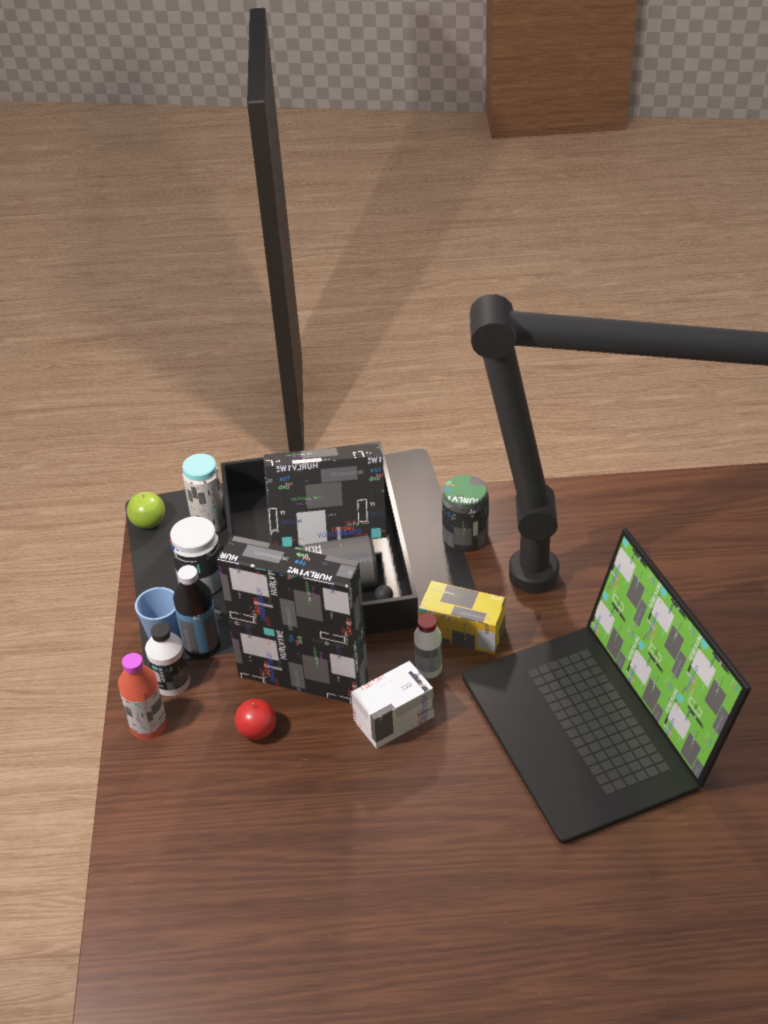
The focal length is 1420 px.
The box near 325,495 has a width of 0.7 ft.
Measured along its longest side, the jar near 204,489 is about 0.4 ft.
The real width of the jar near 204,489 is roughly 0.2 ft.
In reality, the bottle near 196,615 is 0.2 ft wide.
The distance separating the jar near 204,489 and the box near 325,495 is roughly 0.7 ft.
